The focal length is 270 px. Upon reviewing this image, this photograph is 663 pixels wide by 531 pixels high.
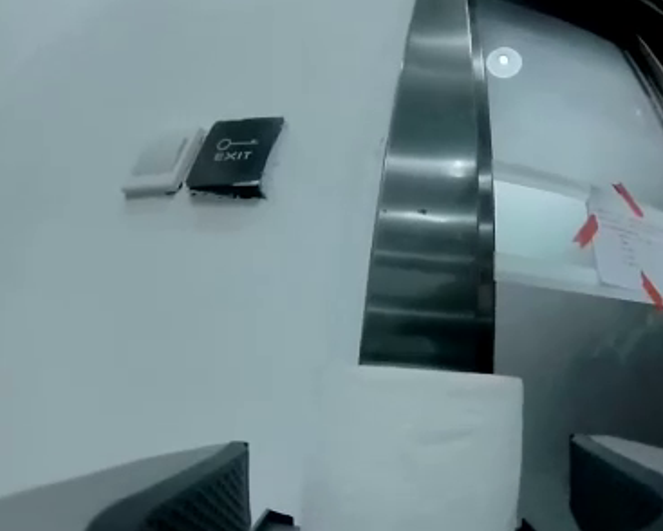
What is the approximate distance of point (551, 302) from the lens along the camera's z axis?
34.0 cm

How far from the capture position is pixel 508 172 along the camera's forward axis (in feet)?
1.418

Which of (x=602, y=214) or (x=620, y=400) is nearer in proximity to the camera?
(x=620, y=400)

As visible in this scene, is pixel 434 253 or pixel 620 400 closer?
pixel 434 253

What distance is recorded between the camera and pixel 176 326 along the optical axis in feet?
0.786

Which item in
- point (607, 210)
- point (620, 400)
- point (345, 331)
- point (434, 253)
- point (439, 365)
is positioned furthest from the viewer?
point (607, 210)

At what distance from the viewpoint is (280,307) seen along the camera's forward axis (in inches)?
8.88

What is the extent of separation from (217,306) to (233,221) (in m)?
0.078

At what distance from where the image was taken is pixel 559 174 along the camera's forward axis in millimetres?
414

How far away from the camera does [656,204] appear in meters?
0.349

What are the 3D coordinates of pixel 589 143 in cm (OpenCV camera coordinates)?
(56.1, -31.8, 43.0)

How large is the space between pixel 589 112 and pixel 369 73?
2.090ft

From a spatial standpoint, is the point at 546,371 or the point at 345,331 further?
the point at 546,371

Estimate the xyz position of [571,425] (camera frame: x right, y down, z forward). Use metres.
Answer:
(0.363, 0.249, 0.267)

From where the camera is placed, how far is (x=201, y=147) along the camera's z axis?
0.960 ft

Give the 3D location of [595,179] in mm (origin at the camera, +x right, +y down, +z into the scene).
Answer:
(532, -212, 397)

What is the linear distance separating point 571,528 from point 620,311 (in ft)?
1.328

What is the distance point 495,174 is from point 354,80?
306mm

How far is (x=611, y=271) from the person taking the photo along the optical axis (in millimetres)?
329

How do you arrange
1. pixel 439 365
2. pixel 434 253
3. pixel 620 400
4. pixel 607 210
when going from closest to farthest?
pixel 439 365
pixel 434 253
pixel 620 400
pixel 607 210

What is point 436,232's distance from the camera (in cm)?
17.7

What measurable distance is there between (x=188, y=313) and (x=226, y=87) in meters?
0.280

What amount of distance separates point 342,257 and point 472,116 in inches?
6.73
